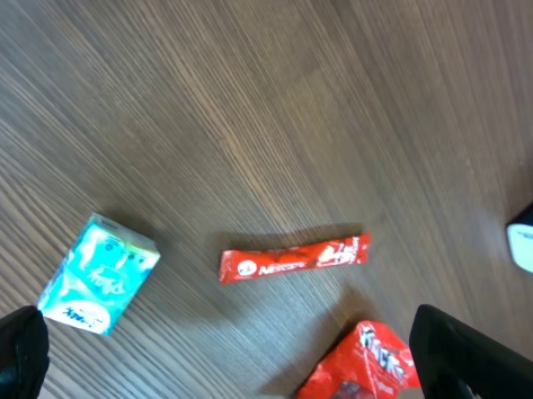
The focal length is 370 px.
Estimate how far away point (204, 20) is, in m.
0.24
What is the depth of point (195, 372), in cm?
33.7
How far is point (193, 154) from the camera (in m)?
0.27
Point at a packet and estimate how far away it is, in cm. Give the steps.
Pixel: (112, 257)
Endpoints: (69, 324), (129, 230)
Span in the image = √((129 − 69)² + (324 − 230)²) = 112 px
Real span ≈ 7.4 cm
Distance = focal length × real span ÷ span in the image = 370 × 7.4 ÷ 112 = 24.4 cm
